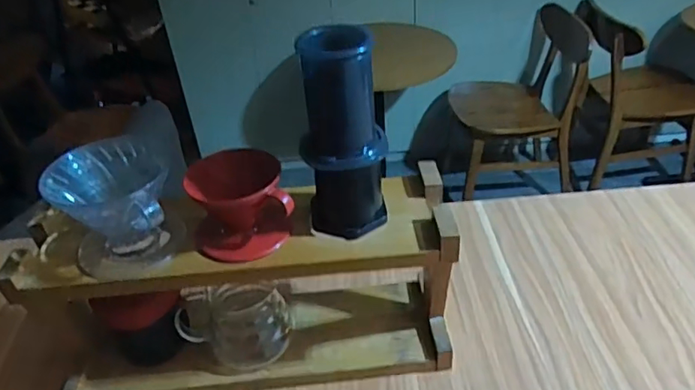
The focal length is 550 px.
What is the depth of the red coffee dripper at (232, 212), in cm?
53.7
